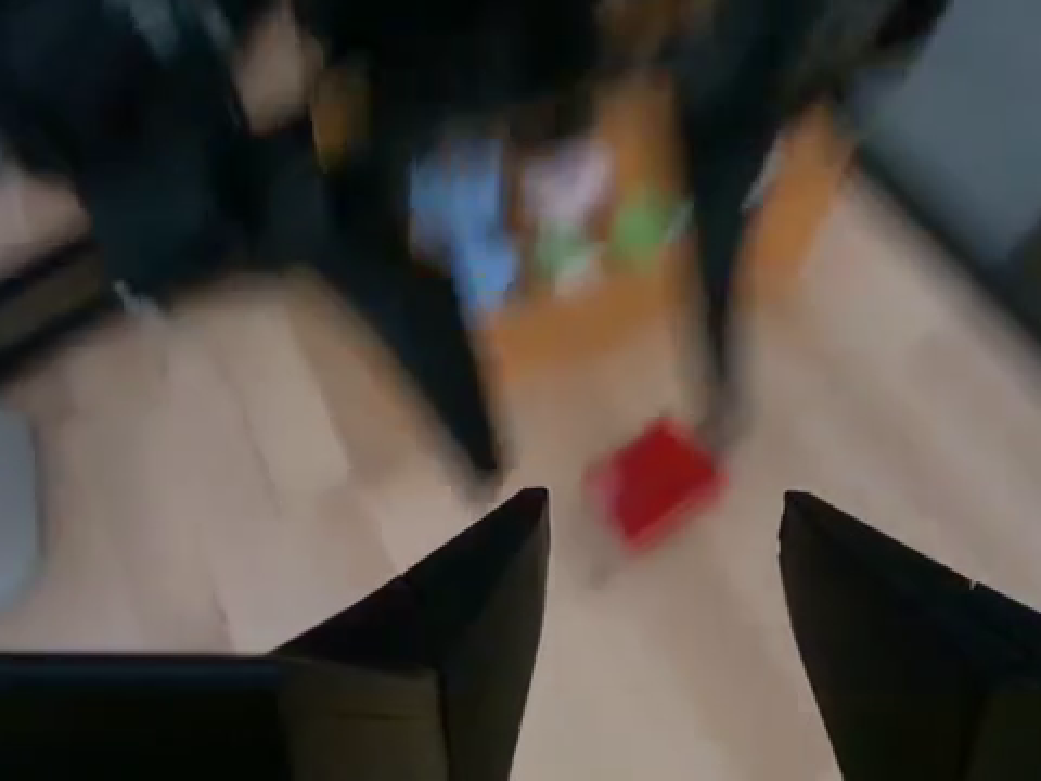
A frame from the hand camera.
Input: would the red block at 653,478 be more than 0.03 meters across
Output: Yes.
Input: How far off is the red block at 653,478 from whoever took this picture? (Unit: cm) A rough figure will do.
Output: 33 centimeters.
